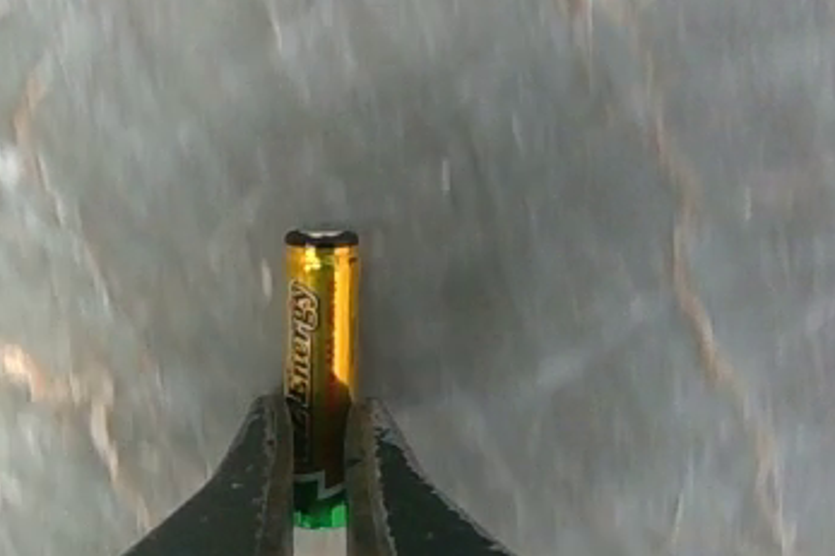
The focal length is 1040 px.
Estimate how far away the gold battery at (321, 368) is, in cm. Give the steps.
True size ≈ 4.2 cm
Opposite edges: (321, 232), (321, 525)
Size in pixels = 525 - 232 = 293 px
Distance = focal length · true size / size in pixels = 1040 · 4.2 / 293 = 14.9 cm
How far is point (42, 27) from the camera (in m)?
0.136
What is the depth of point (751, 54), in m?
0.150
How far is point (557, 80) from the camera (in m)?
0.147
